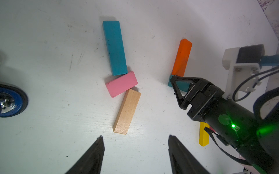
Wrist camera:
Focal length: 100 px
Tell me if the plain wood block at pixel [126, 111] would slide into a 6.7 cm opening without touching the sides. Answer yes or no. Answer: Yes.
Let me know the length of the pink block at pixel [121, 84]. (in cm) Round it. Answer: Around 6 cm.
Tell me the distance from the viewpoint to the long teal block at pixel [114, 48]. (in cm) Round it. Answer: Around 18 cm.
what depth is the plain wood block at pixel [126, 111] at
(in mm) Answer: Around 201 mm.
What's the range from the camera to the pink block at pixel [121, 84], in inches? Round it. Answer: Around 7 in.
